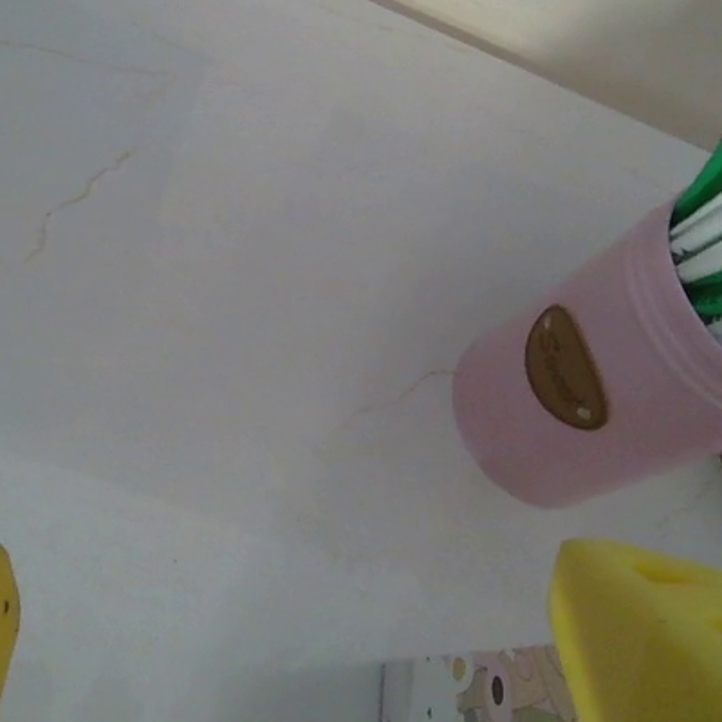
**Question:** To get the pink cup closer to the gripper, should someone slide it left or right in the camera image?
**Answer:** left

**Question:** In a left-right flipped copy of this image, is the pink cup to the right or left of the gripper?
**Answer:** left

